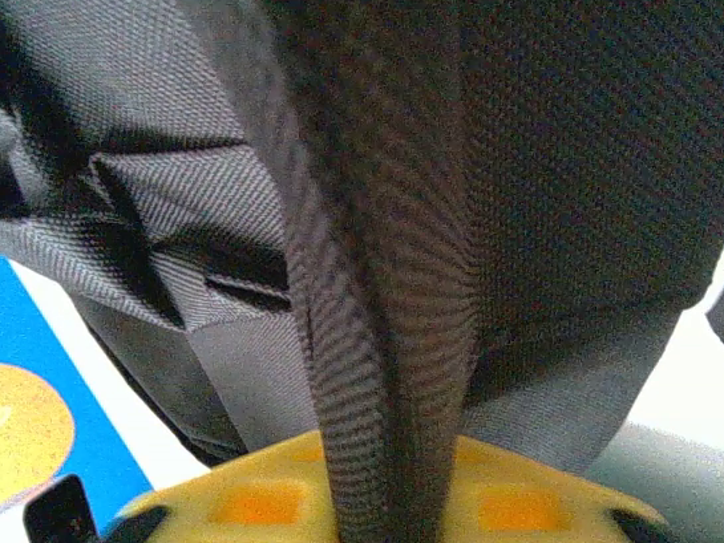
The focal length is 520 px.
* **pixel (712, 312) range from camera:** 12.1 cm
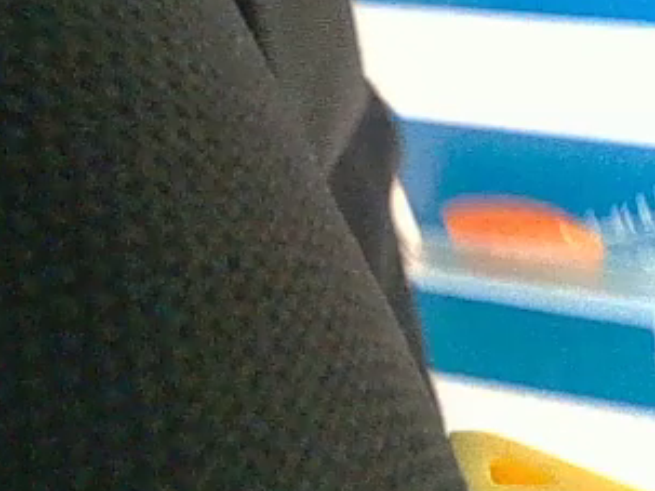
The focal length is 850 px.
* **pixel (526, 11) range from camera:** 50.5 cm
